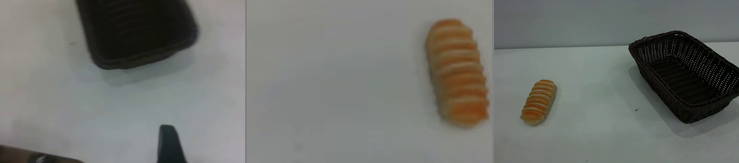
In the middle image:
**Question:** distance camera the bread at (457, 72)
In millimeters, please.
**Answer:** roughly 494 millimeters

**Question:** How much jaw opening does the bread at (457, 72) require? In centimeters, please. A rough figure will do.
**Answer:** roughly 6 centimeters

